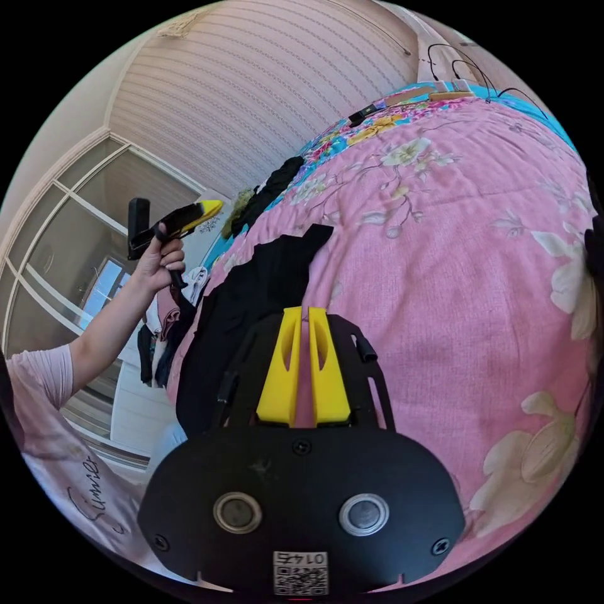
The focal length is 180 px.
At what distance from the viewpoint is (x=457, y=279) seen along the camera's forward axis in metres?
0.091

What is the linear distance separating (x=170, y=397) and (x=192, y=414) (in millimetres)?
421

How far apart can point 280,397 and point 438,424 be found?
87 millimetres

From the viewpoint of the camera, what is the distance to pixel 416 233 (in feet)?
0.430

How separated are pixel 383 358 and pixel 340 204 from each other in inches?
9.00

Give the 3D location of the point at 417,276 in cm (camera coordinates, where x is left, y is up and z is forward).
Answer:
(-8.6, 2.4, 11.5)

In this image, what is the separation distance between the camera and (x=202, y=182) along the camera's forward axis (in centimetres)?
140.5

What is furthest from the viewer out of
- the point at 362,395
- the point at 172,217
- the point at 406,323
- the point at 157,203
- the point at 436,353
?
the point at 157,203

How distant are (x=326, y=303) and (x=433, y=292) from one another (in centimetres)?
9.7

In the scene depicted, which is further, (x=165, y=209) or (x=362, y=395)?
(x=165, y=209)

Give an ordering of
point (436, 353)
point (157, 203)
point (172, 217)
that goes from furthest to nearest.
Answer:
point (157, 203), point (172, 217), point (436, 353)

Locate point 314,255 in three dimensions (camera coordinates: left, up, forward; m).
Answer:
(-0.015, 0.071, 0.226)

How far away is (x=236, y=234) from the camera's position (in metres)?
0.875

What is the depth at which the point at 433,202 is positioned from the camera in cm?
12.8

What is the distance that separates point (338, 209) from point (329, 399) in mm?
252

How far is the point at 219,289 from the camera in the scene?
0.510 meters

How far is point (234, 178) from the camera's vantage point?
54.06 inches

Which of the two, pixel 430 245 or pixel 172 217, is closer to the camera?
pixel 430 245

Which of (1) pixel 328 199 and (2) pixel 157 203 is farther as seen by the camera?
(2) pixel 157 203

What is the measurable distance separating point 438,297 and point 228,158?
74.51 inches

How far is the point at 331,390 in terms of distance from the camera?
0.067 meters

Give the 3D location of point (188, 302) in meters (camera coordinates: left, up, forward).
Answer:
(0.501, 0.027, 0.683)

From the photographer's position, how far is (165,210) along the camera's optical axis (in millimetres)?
1258
